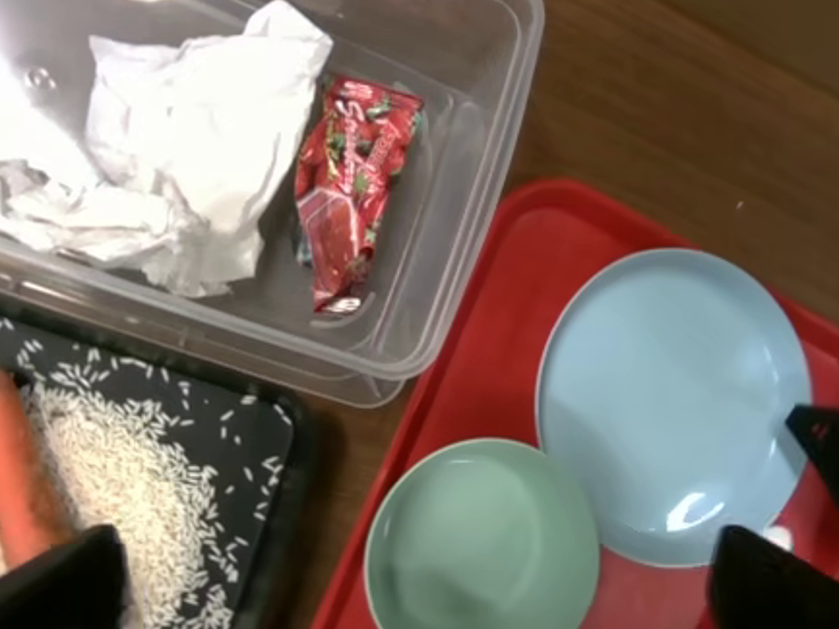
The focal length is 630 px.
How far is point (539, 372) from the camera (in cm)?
36.4
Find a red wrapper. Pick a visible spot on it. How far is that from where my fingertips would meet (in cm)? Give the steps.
Where the fingertips would meet: at (416, 558), depth ≈ 9.5 cm
Red wrapper: at (351, 159), depth ≈ 32.8 cm
Ahead = object depth - fingertip depth = 32.8 - 9.5 = 23.3 cm
Right of the fingertips ≈ -3.6 cm
Down from the fingertips ≈ -12.6 cm
Distance = √(ahead² + right² + down²) = √(23.3² + (-3.6)² + (-12.6)²) = 26.7 cm
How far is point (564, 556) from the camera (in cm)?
33.7
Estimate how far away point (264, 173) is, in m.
0.31
